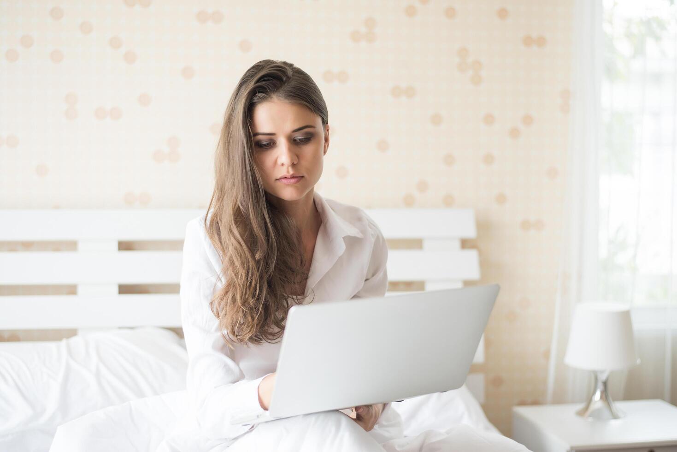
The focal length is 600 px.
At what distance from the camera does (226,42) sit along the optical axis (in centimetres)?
212

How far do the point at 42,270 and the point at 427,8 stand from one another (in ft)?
5.36

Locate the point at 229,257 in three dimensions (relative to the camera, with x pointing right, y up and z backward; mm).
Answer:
(-199, -58, -1090)

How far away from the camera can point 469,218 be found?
215 centimetres

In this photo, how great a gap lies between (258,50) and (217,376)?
141 cm

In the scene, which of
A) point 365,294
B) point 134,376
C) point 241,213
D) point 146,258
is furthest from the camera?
point 146,258

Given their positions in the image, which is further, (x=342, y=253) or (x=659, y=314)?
(x=659, y=314)

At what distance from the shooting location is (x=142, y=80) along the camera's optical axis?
6.86 ft

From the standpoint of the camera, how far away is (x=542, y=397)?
2312mm

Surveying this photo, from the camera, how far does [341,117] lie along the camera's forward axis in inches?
85.6

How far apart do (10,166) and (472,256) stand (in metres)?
1.63

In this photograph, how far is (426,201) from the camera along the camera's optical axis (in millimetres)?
2217

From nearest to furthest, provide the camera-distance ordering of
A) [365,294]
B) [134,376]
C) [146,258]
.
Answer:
[365,294] → [134,376] → [146,258]

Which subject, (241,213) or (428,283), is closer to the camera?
(241,213)

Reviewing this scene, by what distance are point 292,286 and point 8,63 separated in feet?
4.91

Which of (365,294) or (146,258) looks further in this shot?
(146,258)

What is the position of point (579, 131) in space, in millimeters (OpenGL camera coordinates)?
(867, 340, -2152)

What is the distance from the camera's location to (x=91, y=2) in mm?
2059

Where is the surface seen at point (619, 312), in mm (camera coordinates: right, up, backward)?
(866, -265, -1843)

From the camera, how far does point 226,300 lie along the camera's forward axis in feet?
3.48

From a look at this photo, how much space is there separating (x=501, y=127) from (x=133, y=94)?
52.7 inches

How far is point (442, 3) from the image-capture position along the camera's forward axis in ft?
7.23

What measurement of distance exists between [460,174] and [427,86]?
35 centimetres
